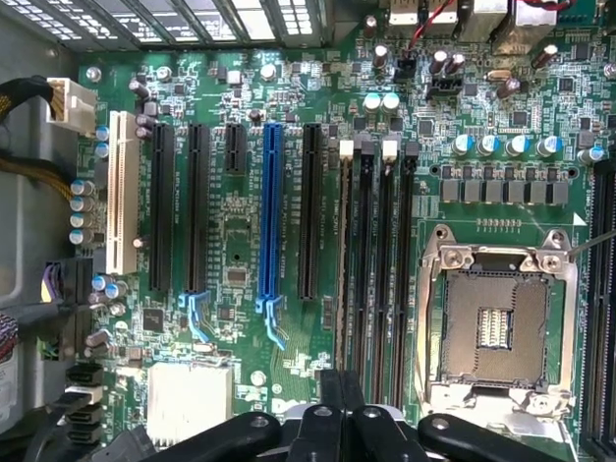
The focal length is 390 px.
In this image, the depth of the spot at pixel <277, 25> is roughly 185 millimetres.
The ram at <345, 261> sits 202 millimetres from the camera.
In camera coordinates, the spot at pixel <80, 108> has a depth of 203 millimetres.
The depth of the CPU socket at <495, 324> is 196 millimetres.
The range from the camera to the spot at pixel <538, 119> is 193 millimetres.
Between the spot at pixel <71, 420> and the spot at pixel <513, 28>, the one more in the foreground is the spot at pixel <513, 28>.
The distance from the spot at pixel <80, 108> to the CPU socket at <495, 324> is 244 millimetres.
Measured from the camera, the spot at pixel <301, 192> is 201 millimetres away.
